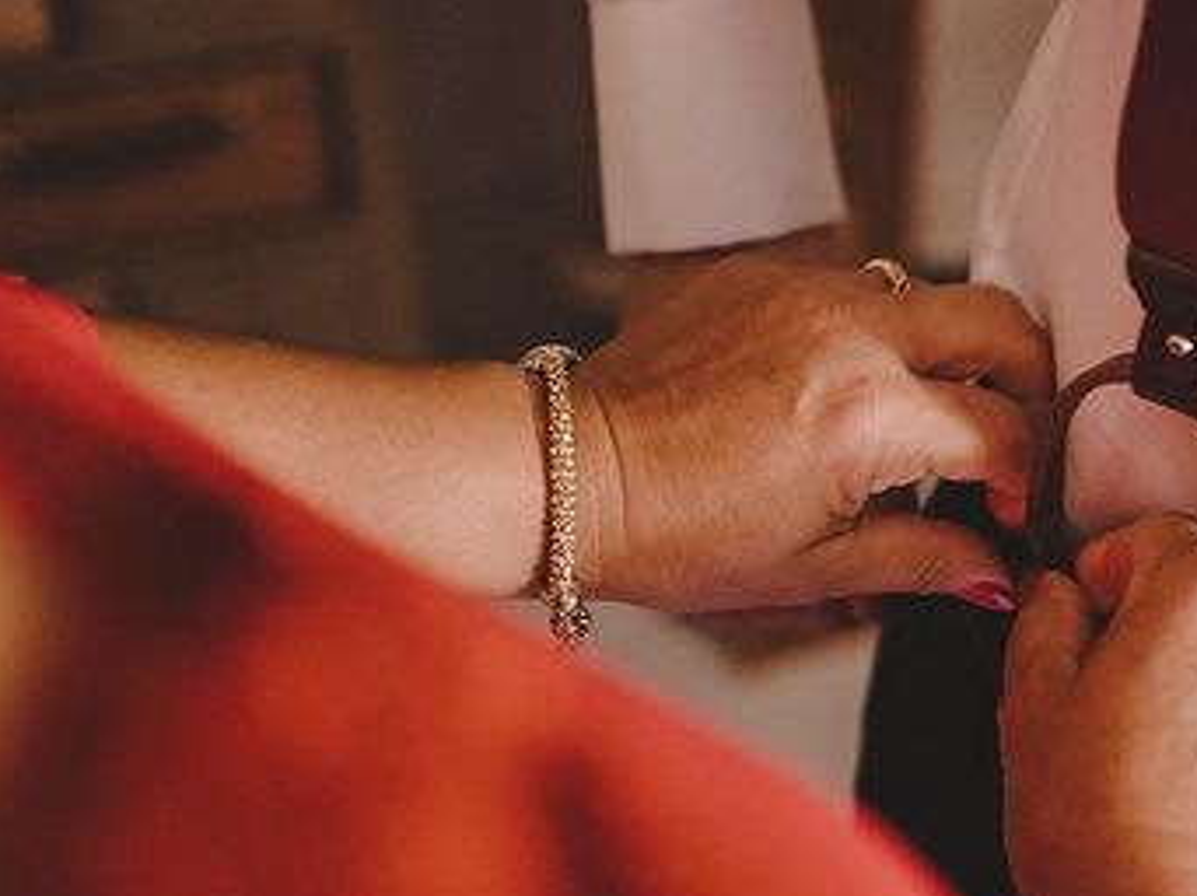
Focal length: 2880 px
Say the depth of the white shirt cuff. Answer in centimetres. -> 73.9 centimetres
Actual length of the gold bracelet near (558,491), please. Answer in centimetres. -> 6.8 centimetres
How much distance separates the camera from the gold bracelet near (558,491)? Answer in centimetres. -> 63.6 centimetres
